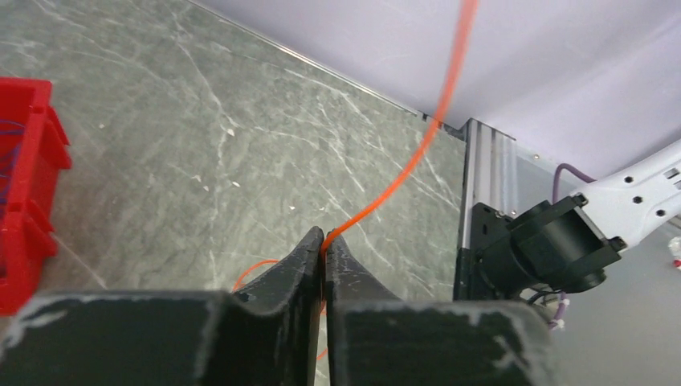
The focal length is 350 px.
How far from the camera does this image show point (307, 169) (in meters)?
0.430

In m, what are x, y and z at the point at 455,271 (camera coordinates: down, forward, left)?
(0.096, 0.434, -0.146)

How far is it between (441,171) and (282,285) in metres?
0.462

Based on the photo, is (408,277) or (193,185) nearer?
(193,185)

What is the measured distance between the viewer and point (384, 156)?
490 mm

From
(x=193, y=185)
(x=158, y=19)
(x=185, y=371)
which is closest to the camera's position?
(x=185, y=371)

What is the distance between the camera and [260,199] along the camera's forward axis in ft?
1.266

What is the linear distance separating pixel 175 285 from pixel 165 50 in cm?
32.2

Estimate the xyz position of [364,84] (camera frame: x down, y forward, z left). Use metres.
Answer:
(-0.198, 0.618, -0.045)

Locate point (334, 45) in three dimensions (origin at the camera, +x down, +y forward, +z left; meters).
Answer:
(-0.250, 0.578, 0.009)

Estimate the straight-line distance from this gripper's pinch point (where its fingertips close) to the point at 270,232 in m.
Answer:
0.231

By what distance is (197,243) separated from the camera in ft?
1.104

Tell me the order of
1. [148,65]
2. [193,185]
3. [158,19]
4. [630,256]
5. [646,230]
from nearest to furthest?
[646,230] < [193,185] < [148,65] < [158,19] < [630,256]

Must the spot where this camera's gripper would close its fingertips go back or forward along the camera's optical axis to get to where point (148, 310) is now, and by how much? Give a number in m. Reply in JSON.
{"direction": "back", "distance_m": 0.116}

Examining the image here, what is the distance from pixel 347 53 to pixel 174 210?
389 millimetres

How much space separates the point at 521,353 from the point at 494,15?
0.558m

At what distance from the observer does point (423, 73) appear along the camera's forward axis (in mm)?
573

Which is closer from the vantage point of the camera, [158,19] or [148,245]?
[148,245]

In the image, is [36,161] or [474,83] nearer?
[36,161]

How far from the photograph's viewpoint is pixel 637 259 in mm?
562

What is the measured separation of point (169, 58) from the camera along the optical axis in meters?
0.452

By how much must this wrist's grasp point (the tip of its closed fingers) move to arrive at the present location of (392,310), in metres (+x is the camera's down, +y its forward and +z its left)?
(-0.006, -0.115, -0.011)

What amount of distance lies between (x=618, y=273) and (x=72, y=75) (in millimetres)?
790

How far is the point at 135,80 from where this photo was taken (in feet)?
1.360

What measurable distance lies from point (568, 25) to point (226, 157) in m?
0.482

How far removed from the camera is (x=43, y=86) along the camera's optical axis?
0.283 metres

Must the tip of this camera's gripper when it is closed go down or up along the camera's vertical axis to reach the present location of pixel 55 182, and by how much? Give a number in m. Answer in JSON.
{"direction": "up", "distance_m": 0.029}
